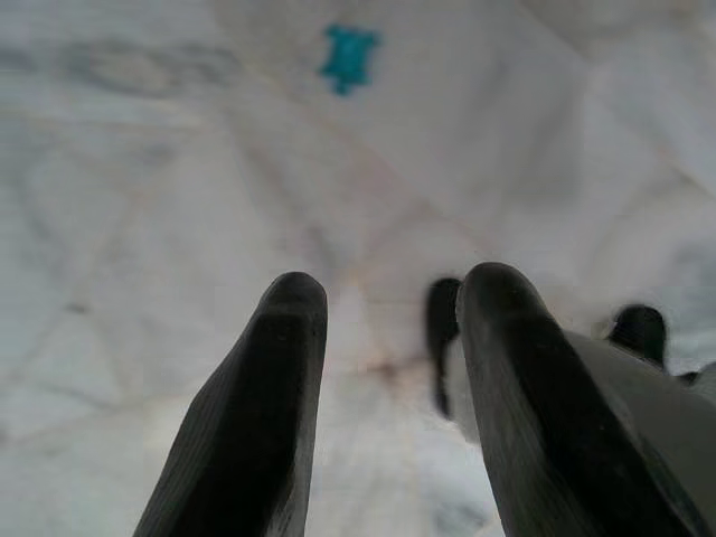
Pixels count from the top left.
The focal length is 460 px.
So how far is pixel 323,55 from pixel 633,309 (metres)? A rough figure will do. Answer: Roughly 0.51 m.
So how far is pixel 464,222 from pixel 340,262 (metres)? A rough figure will do. Answer: Roughly 0.18 m.
So how far is pixel 297,335 from pixel 454,262 (metres)? A rough figure will do. Answer: Roughly 0.58 m.
Depth estimate for pixel 297,335, please. Use metres. A rough figure will do. Answer: Roughly 0.07 m.
Estimate depth: pixel 464,222. Use metres. A rough figure will do. Answer: Roughly 0.63 m.
pixel 633,309 further than 1 m from cam
Yes or no? Answer: No.
How far away does pixel 454,262 sit from the point where this was shot (metres)? A rough figure will do. Answer: Roughly 0.63 m.
